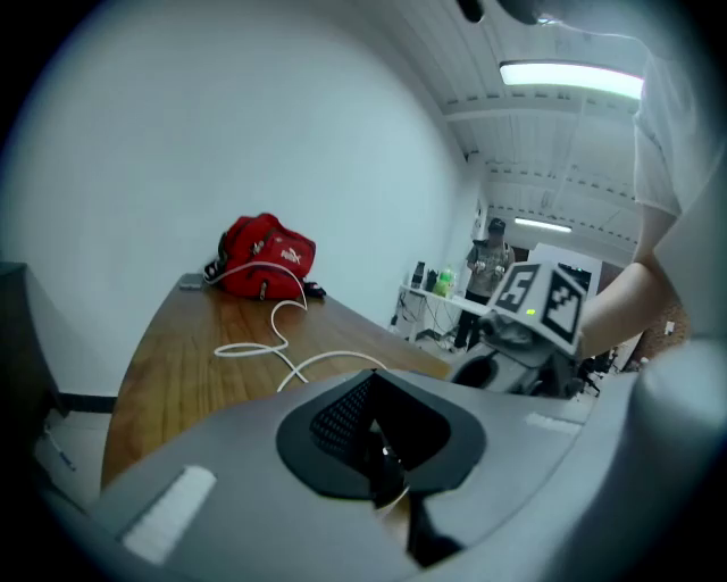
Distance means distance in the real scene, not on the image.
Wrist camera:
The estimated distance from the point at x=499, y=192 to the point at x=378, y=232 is 11.6ft.
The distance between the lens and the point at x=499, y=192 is 9.2ft.
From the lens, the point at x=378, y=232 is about 3.9ft away.
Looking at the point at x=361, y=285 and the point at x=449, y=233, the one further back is the point at x=449, y=233.
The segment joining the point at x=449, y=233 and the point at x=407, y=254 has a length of 3.3ft.
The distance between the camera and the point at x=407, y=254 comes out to 5.0ft.
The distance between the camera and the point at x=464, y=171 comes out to 6.7ft.
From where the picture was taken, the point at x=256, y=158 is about 1.8ft away.
